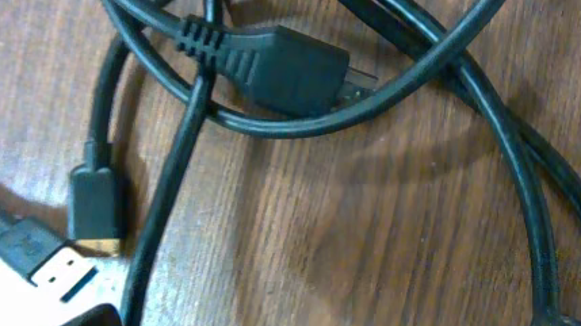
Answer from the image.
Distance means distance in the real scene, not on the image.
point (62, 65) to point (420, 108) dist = 0.113 metres
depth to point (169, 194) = 0.122 metres
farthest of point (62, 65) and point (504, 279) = point (62, 65)
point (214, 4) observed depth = 0.129 metres
